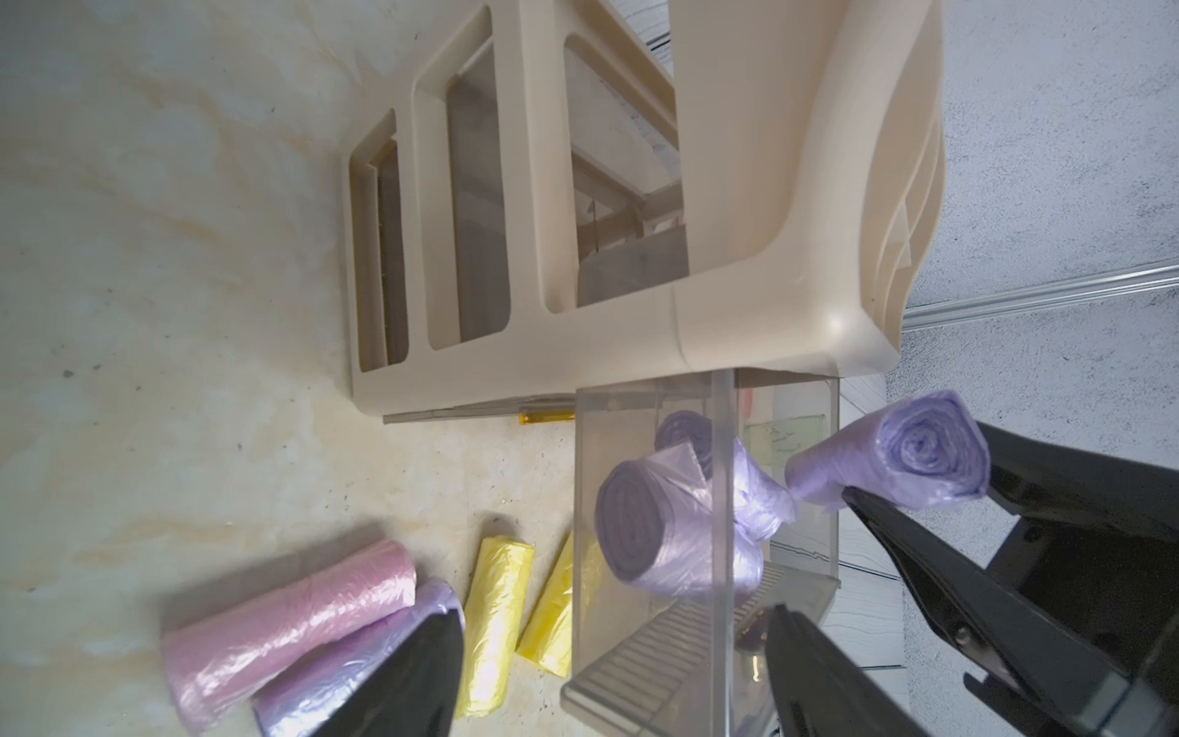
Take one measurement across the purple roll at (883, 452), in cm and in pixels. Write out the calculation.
Actual size: about 3.0 cm
Endpoints: (875, 412), (895, 503)
Size in pixels = sqrt((895 - 875)^2 + (503 - 412)^2) = 93 px
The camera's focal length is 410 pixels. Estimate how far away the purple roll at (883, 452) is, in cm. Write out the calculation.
Distance from the camera = focal length * actual size / size in pixels = 410 * 3.0 / 93 = 13.2 cm
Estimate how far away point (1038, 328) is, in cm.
71.3
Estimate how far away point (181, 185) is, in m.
0.193
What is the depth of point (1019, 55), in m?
0.427
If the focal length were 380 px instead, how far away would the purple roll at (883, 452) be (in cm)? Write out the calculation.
Distance from the camera = focal length * actual size / size in pixels = 380 * 3.0 / 93 = 12.3 cm
